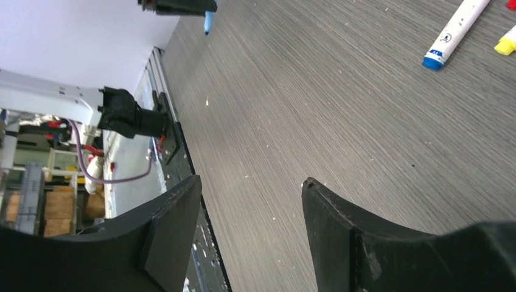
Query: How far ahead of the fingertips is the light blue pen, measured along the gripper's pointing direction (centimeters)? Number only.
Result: 31.5
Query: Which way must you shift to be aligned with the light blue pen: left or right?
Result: left
